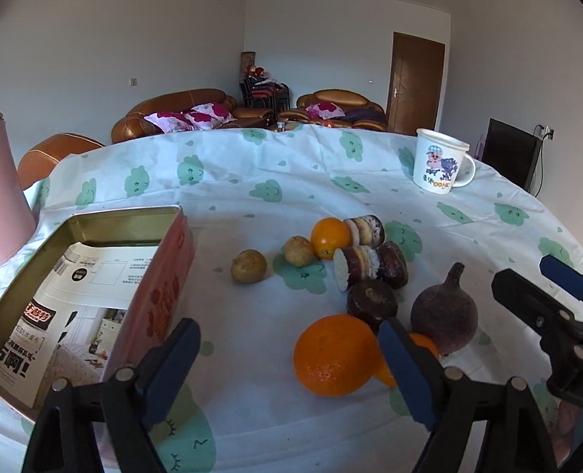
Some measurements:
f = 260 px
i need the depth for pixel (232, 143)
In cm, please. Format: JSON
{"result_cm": 39.5}

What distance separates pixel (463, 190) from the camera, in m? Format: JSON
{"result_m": 0.391}

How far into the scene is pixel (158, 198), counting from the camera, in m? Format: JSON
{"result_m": 0.322}

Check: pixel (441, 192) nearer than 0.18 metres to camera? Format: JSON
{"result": false}

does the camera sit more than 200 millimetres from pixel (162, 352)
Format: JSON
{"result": false}

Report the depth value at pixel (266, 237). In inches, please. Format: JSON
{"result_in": 9.9}

